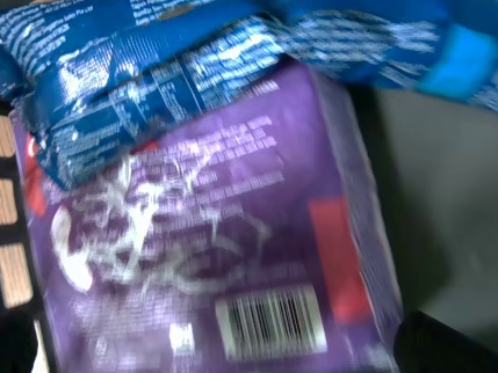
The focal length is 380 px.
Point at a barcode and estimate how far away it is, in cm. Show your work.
Pixel: (271, 324)
Edges: (221, 332), (321, 317)
Size in pixels = √((321 - 221)² + (332 - 317)²) = 101 px
Physical size ≈ 3.2 cm
Distance from the camera = focal length × physical size / size in pixels = 380 × 3.2 / 101 = 12.0 cm
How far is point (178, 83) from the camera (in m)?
0.111
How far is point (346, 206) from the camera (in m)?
0.110
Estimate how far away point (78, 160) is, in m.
0.123
